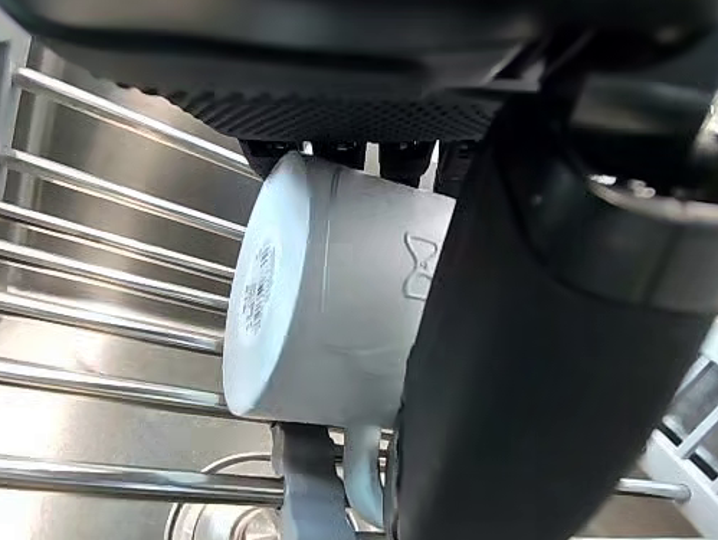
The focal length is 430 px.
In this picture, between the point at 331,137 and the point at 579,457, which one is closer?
the point at 579,457

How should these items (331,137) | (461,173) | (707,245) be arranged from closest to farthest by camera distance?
1. (707,245)
2. (331,137)
3. (461,173)

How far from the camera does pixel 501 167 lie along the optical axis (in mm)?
51

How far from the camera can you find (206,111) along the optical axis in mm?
72

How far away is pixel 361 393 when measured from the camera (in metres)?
0.089

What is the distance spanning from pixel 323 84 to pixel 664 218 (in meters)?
0.040

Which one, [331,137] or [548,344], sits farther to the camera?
[331,137]

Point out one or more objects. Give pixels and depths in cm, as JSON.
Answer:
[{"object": "cup", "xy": [323, 317], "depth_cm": 8.4}]

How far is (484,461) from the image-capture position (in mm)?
61

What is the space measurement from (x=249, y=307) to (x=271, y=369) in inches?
0.99

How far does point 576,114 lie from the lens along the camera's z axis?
4.5 cm

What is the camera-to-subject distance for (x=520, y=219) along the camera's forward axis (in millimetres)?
49

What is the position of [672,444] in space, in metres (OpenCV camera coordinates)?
(0.163, 0.090, 0.219)

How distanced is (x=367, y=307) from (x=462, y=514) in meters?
0.039

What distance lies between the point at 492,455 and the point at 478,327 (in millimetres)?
20

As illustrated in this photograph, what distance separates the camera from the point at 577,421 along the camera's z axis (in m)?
0.055

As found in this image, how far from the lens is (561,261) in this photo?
4.7 cm

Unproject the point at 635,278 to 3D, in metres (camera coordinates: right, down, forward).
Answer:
(0.030, 0.001, 0.046)
